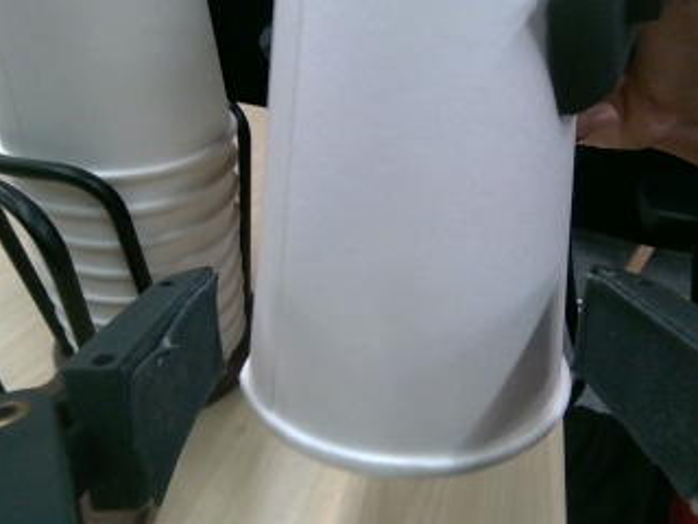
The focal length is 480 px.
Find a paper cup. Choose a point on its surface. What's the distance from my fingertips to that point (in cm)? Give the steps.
Where the fingertips would meet: at (394, 293), depth ≈ 11.4 cm
Paper cup: at (415, 243), depth ≈ 8.8 cm
Forward = object depth - fingertip depth = 8.8 - 11.4 = -2.6 cm
Right of the fingertips ≈ 0.2 cm
Down from the fingertips ≈ -1.1 cm
Straight-line distance = √(forward² + right² + down²) = √((-2.6)² + 0.2² + (-1.1)²) = 2.8 cm
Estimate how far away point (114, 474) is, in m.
0.067
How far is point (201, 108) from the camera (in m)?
0.175
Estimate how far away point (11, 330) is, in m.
0.264
